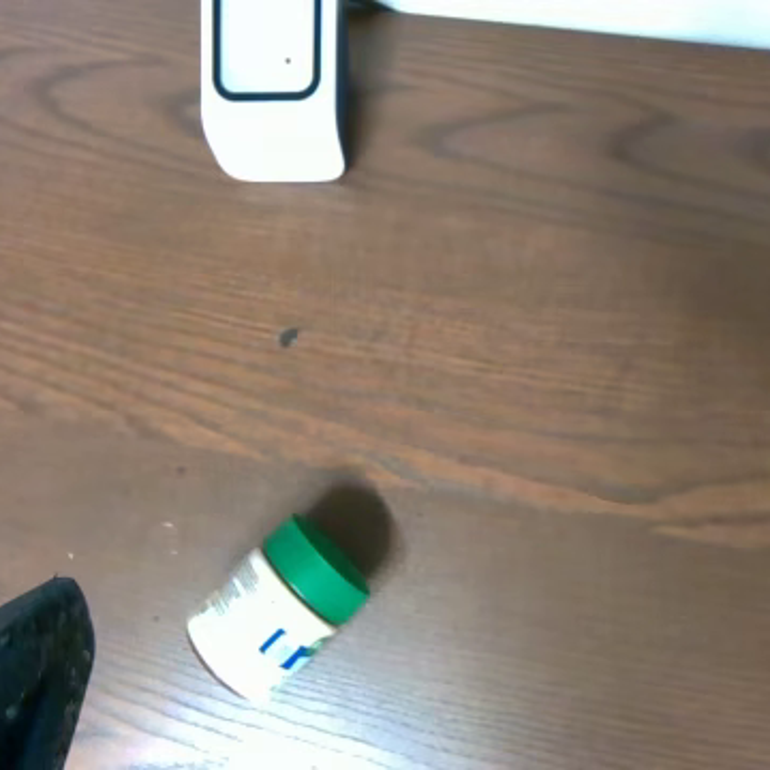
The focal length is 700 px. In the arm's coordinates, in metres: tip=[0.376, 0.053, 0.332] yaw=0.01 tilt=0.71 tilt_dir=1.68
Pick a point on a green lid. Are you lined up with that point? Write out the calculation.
Green lid: at (309, 559)
Going straight down, the gripper lands at: (479, 595)
Error right in the picture ≈ -0.091 m
Error up in the picture ≈ 0.020 m
Picture right, in the arm's axes = (cos(yaw), sin(yaw)) = (cos(0.01), sin(0.01)) = (1.000, 0.010)
Picture up, in the arm's axes = (-sin(yaw), cos(yaw)) = (-0.010, 1.000)
Move = error right * picture right + error up * picture up = -0.091 * (1.000, 0.010) + 0.020 * (-0.010, 1.000) = (-0.091, 0.019) m
New position = tip + move = (0.376, 0.053) + (-0.091, 0.019) = (0.285, 0.072) m
Length of the move = sqrt((-0.091)^2 + 0.019^2) = 0.093 m
Lined up (within 0.02 m)? 0.093 >= 0.02, so no
